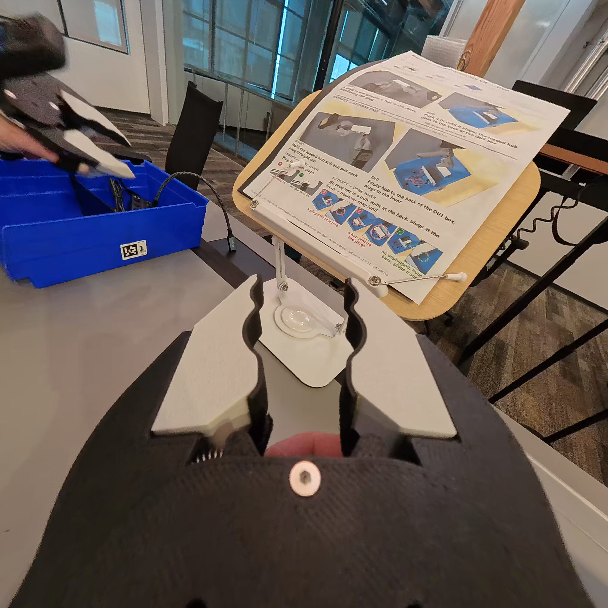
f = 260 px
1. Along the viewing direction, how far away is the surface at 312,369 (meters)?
0.379
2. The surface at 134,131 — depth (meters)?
3.640
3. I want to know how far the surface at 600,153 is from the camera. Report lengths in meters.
0.948
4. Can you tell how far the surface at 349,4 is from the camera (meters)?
3.339
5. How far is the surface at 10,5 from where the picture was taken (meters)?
2.874
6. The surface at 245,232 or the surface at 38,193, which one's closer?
surface at 38,193
